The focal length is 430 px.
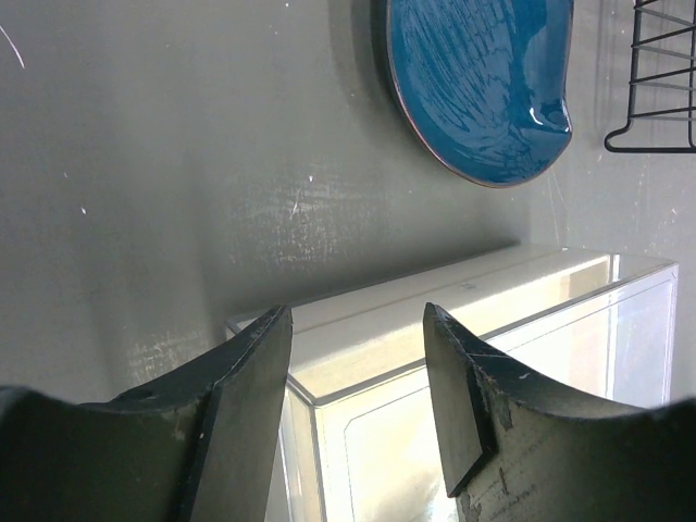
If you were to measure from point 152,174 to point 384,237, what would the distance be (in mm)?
129

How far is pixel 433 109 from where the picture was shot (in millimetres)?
247

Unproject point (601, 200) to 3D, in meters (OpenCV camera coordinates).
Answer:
(0.220, -0.054, 0.373)

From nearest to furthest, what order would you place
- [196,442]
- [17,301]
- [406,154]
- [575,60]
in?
[196,442]
[17,301]
[406,154]
[575,60]

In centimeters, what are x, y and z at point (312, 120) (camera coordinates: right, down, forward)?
(-2.1, -7.3, 22.0)

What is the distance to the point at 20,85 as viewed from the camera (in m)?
0.157

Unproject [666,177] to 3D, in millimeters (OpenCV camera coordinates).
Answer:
(320, -86, 430)

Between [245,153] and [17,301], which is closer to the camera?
[17,301]

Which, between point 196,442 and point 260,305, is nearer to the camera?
point 196,442

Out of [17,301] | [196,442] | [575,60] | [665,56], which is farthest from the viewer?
[665,56]

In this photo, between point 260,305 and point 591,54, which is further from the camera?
point 591,54

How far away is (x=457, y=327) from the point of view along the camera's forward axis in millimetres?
119

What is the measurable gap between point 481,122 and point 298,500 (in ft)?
0.758

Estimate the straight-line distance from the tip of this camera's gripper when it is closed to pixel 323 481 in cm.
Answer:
6.0

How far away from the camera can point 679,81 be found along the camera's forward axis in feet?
1.340

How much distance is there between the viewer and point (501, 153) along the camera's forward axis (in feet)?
0.863

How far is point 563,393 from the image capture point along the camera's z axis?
0.075 metres

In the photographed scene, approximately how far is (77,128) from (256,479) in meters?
0.152

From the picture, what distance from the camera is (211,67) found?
19.1 centimetres

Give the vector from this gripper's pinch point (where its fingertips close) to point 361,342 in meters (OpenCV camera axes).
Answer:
(0.003, 0.016, 0.038)

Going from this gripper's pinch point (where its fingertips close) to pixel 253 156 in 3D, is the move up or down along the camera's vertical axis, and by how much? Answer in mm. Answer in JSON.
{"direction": "up", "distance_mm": 71}

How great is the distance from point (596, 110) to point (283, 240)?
29.5cm

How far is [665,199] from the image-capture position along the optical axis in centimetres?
43.5

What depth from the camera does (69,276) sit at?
17.3 cm

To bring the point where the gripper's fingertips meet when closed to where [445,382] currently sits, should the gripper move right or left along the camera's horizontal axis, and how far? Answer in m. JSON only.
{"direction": "right", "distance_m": 0.024}

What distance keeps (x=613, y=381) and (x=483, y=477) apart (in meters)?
0.234

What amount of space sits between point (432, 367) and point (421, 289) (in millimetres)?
109
